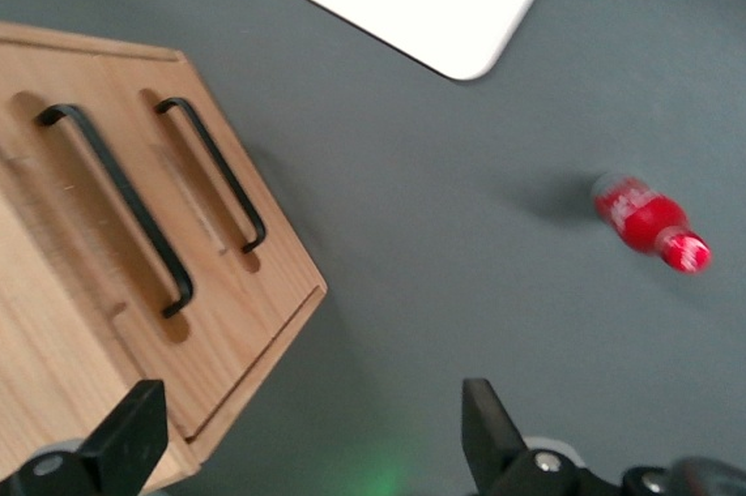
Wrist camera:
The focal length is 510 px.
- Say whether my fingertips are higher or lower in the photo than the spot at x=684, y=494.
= higher
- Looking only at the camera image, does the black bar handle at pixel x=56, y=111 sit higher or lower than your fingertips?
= higher
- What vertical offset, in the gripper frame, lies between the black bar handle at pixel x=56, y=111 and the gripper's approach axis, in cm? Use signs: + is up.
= 10.0
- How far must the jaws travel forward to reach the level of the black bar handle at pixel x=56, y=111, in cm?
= 20.2
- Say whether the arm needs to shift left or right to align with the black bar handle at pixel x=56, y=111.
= left
